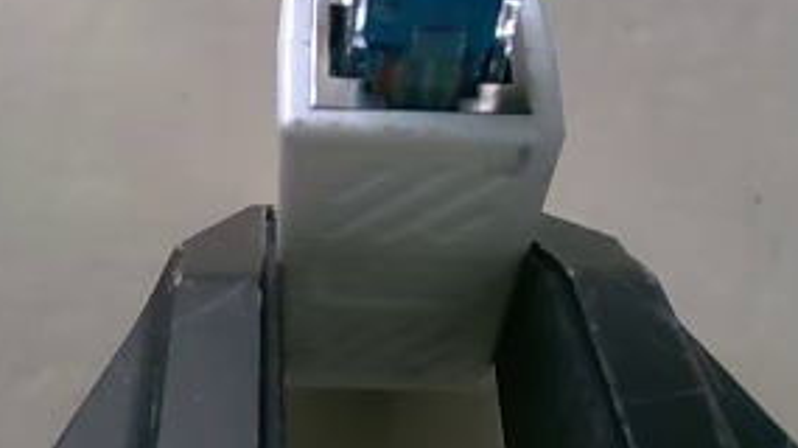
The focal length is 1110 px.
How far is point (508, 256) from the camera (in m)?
0.085
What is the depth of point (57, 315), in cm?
10.6
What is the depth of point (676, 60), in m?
0.130
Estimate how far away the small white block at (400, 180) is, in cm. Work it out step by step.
True size ≈ 2.0 cm
Edge pixels: (281, 180), (550, 180)
Apparent size = 550 - 281 = 269 px
Depth = focal length * true size / apparent size = 1110 * 2.0 / 269 = 8.3 cm
